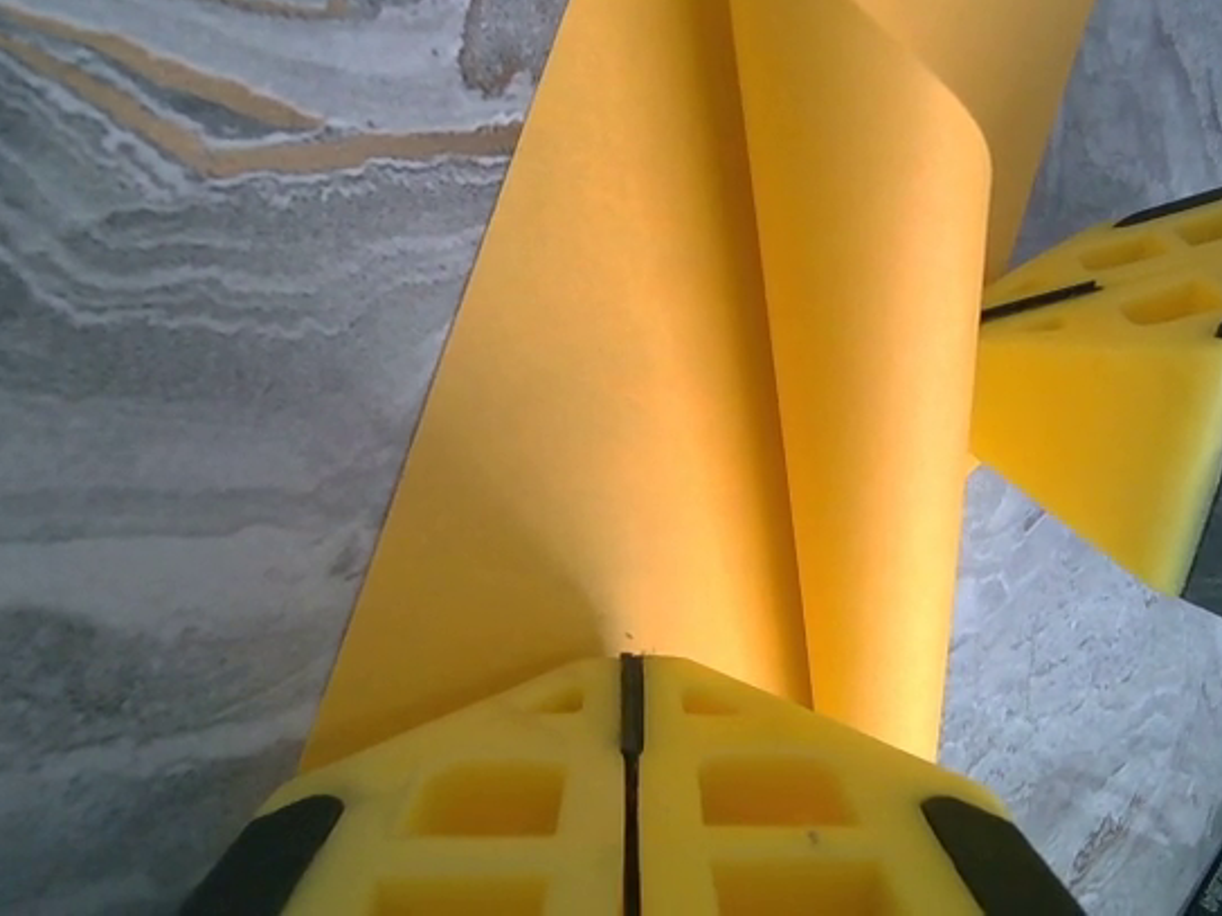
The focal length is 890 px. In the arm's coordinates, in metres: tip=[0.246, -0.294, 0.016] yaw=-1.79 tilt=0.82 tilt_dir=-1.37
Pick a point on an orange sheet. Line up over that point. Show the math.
Orange sheet: pixel (689, 448)
Where the gripper would land: (607, 696)
Error right in the picture ≈ 0.009 m
Error up in the picture ≈ 0.027 m
Picture right, in the arm's axes = (cos(yaw), sin(yaw)) = (cos(-1.79), sin(-1.79)) = (-0.217, -0.976)
Picture up, in the arm's axes = (-sin(yaw), cos(yaw)) = (0.976, -0.217)
Move = error right × picture right + error up × picture up = 0.009 × (-0.217, -0.976) + 0.027 × (0.976, -0.217) = (0.024, -0.015) m
New position = tip + move = (0.246, -0.294) + (0.024, -0.015) = (0.270, -0.309) m
Length of the move = √(0.024² + (-0.015)²) = 0.028 m
Already lined up (within 0.02 m)? 0.028 ≥ 0.02, so no
